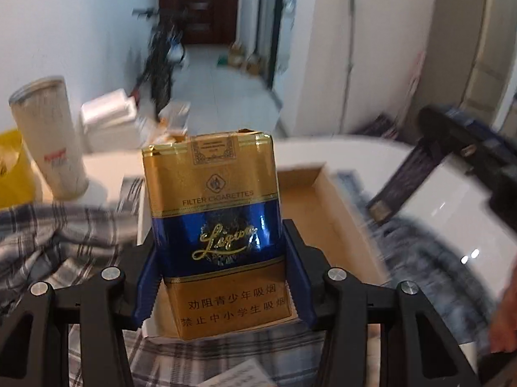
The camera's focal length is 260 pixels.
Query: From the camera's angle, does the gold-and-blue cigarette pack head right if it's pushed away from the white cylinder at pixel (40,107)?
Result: yes
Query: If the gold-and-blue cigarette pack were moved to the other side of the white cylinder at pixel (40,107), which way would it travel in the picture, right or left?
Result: left
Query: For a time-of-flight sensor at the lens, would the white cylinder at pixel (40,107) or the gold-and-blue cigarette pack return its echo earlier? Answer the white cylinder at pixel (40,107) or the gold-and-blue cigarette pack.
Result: the gold-and-blue cigarette pack
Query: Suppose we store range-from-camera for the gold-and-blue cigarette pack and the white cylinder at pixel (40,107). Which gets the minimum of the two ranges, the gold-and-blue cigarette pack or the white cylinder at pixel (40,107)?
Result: the gold-and-blue cigarette pack
